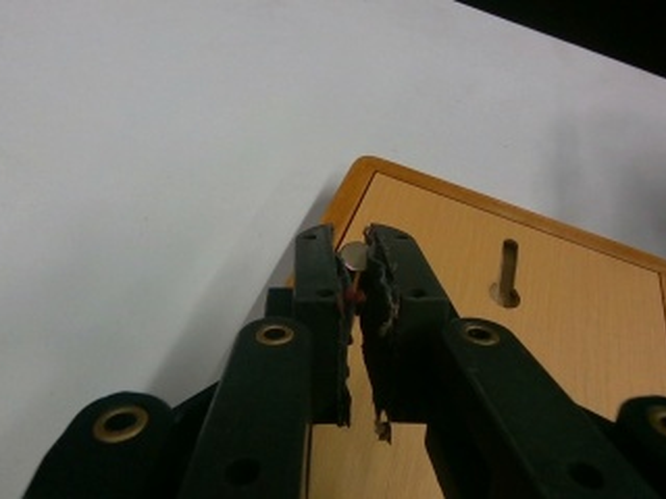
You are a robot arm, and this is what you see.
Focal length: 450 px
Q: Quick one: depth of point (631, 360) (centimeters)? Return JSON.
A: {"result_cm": 14.1}
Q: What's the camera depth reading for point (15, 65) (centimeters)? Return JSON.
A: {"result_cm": 18.8}
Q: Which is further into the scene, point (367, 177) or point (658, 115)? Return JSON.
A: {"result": "point (658, 115)"}
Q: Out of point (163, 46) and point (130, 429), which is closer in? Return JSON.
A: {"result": "point (130, 429)"}
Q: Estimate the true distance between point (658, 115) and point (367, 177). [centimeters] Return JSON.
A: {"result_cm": 25.5}
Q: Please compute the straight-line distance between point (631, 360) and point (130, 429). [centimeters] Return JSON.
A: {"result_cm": 14.5}
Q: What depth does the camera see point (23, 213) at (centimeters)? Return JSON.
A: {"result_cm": 14.7}
